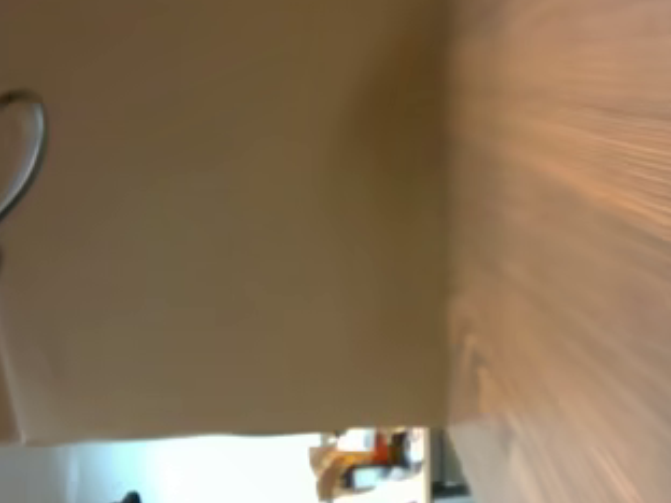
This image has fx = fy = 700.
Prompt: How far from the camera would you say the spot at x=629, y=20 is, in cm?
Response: about 31.5 centimetres

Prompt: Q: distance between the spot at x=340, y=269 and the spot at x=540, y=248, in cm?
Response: about 45.3 centimetres

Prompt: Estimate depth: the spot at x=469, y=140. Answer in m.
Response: about 0.689 metres

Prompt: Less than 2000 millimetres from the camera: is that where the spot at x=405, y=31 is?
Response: yes

